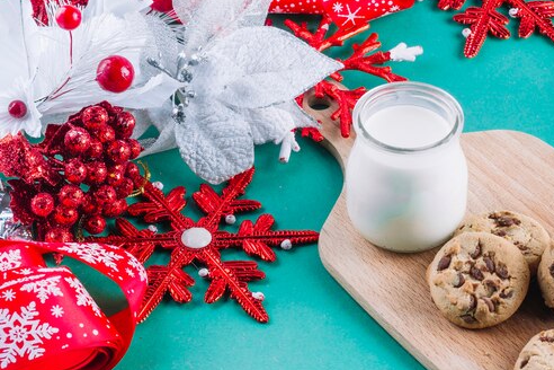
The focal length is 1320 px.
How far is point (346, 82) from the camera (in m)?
0.834
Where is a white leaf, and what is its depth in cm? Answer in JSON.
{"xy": [262, 68], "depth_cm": 77.3}
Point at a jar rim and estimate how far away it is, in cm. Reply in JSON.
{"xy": [417, 90], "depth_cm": 72.0}
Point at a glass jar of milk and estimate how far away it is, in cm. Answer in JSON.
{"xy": [407, 166], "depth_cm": 69.0}
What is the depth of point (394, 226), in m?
0.713
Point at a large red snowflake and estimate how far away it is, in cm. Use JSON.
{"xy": [204, 245], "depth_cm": 74.5}
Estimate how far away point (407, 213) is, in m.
0.706
